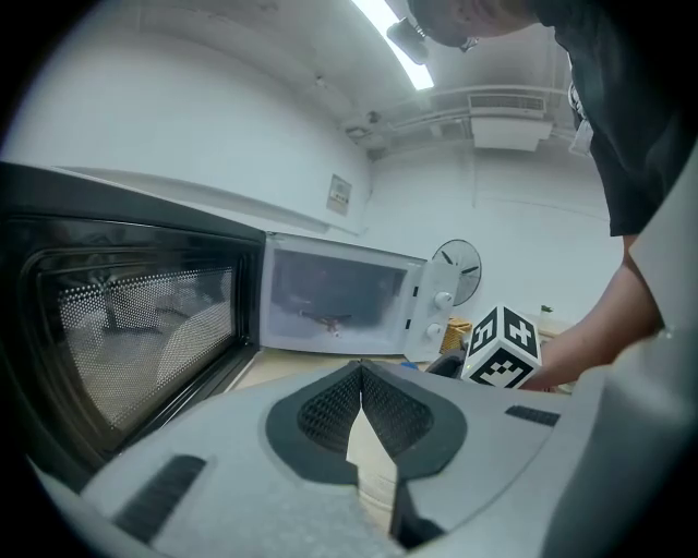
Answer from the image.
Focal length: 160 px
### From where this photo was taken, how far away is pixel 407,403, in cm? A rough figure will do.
6

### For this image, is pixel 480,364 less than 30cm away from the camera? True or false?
true

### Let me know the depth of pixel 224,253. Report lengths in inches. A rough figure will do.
7

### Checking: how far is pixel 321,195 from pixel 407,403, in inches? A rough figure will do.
97

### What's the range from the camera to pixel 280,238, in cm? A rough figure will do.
29

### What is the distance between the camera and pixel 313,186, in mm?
2014

